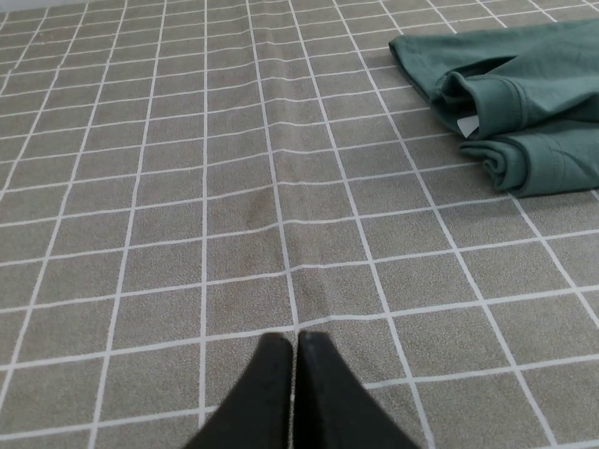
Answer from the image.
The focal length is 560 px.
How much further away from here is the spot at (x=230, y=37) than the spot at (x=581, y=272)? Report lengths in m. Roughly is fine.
0.28
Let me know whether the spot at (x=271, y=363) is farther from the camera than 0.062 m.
Yes
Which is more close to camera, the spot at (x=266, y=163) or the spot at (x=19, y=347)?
spot at (x=19, y=347)
